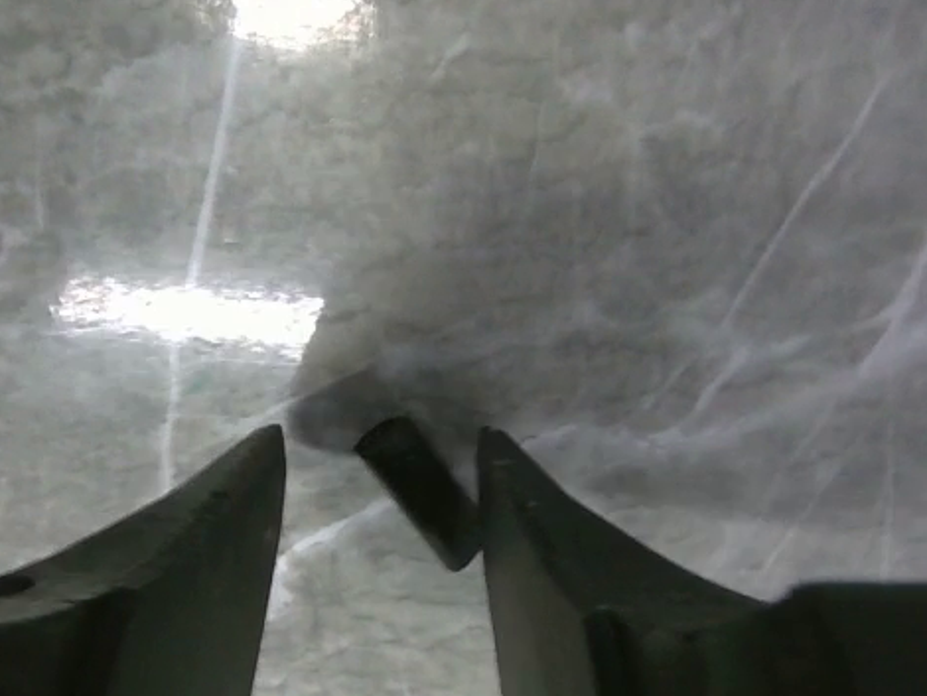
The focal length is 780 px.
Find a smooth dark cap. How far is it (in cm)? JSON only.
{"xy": [421, 495], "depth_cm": 15.0}
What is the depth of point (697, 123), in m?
0.12
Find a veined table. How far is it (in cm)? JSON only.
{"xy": [707, 140], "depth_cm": 12.0}
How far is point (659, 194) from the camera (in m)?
0.12
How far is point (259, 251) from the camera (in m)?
0.14
